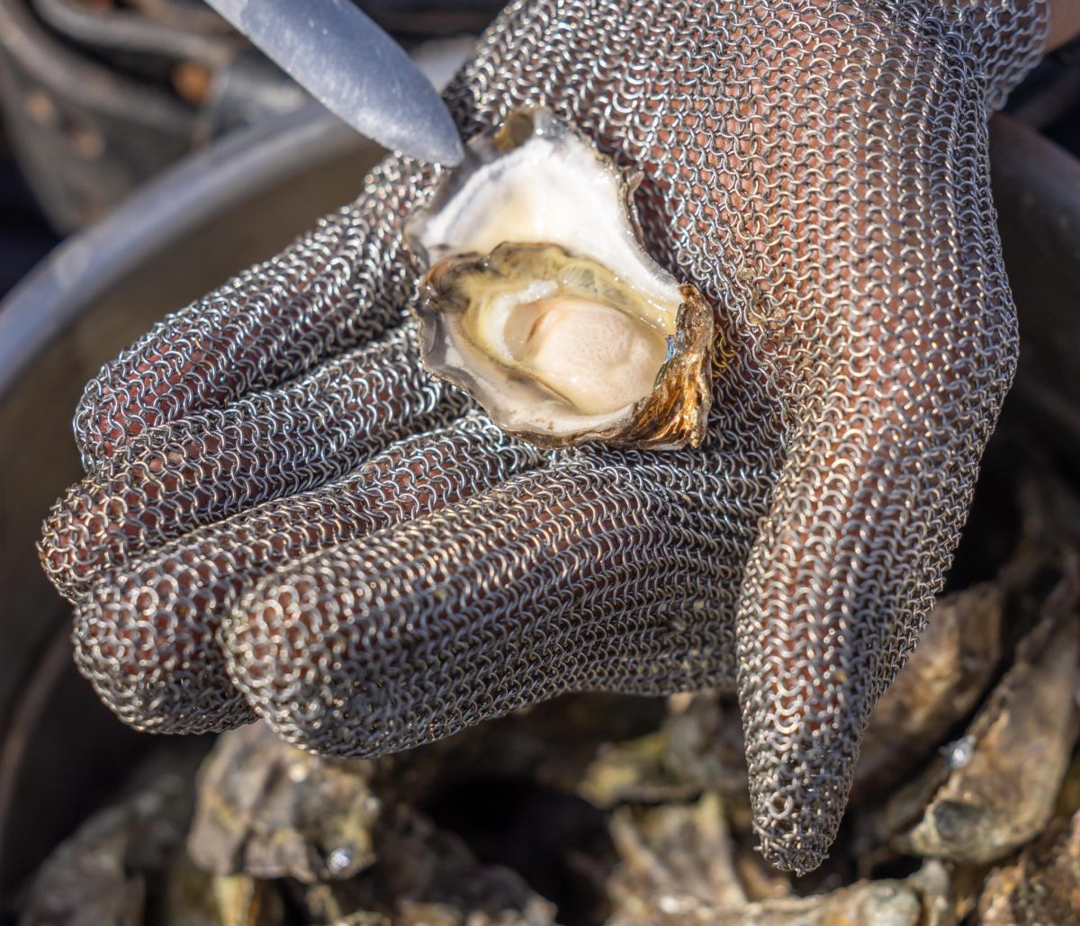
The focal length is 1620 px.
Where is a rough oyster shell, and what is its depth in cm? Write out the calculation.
Location: (558, 297)
Endpoints: (468, 151), (659, 445)
Size in the image = sqrt((659 - 468)^2 + (445 - 151)^2) = 351 px
Actual size: about 6.6 cm
Distance = focal length * actual size / size in the image = 1620 * 6.6 / 351 = 30.5 cm
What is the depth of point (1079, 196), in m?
0.31
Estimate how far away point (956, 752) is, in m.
0.32
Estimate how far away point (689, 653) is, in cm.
30.7
